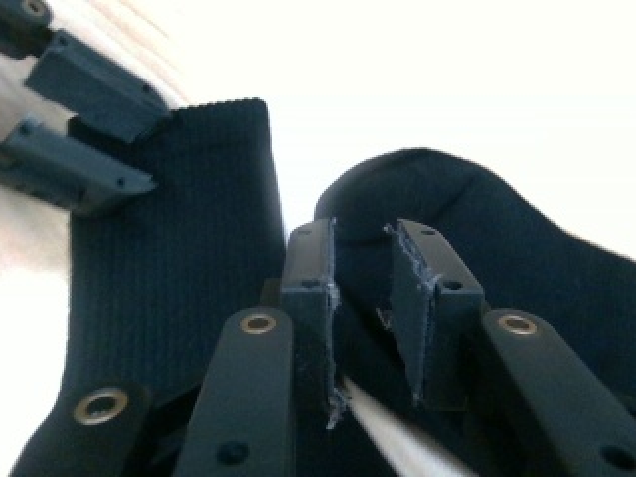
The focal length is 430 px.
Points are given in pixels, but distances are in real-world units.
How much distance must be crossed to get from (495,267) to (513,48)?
0.114 metres

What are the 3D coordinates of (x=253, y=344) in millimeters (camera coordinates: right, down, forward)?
(-10, 16, 65)

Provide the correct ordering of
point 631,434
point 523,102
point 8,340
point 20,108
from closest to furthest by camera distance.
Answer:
1. point 631,434
2. point 8,340
3. point 20,108
4. point 523,102

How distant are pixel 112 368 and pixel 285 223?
73 mm

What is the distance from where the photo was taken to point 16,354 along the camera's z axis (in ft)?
0.444

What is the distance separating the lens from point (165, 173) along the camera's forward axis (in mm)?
159

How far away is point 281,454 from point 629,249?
0.175m

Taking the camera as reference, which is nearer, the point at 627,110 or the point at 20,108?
the point at 20,108

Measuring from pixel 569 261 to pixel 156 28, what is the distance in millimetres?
193

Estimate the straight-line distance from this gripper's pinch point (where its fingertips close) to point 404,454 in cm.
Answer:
6.4

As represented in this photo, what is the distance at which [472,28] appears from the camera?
204 mm

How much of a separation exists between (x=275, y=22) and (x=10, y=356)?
167 mm

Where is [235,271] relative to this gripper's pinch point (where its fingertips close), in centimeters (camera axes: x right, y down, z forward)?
(-3.7, 0.3, 3.4)

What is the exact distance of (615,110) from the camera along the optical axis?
0.634 feet

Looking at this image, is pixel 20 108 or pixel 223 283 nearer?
pixel 223 283

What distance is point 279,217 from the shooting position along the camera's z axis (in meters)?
0.156

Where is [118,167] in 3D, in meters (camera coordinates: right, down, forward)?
(-0.060, -0.021, 0.129)

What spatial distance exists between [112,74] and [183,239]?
0.192 feet

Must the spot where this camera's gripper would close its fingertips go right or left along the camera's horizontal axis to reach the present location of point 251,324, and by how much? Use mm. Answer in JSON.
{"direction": "left", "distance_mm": 20}

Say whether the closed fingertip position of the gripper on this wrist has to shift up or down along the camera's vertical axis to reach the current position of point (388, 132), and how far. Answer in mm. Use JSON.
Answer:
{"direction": "up", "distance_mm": 52}

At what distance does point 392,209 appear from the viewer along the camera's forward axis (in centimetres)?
16.0

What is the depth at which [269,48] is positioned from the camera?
189 mm

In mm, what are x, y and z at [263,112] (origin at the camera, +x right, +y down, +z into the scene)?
(-21, -50, 170)

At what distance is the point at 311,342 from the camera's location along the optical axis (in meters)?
0.076

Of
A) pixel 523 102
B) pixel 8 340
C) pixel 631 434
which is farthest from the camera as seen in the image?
pixel 523 102

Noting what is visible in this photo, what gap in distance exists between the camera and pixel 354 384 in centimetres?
12.9
